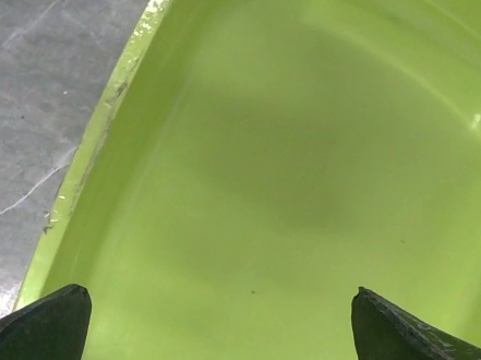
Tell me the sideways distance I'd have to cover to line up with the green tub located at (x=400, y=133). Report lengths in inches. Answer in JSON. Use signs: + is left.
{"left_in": -4.3}
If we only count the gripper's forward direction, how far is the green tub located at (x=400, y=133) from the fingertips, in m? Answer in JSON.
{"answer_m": 0.162}
